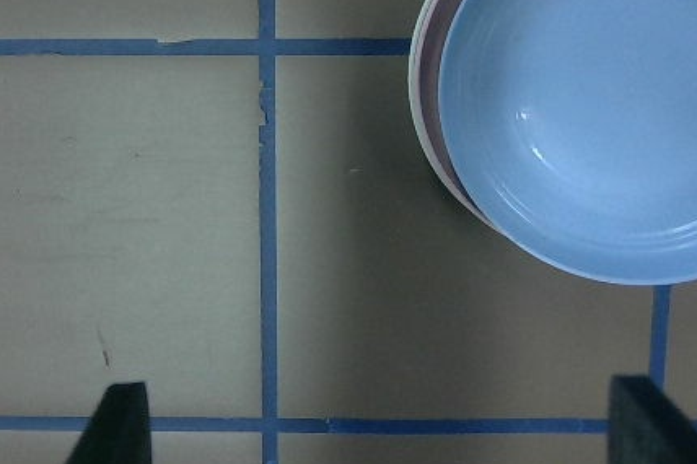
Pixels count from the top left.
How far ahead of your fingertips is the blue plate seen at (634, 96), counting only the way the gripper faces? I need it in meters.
About 0.255 meters along the axis.

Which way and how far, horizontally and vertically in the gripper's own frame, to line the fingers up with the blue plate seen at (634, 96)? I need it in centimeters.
Move the gripper 16.1 centimeters to the right and 4.6 centimeters up.

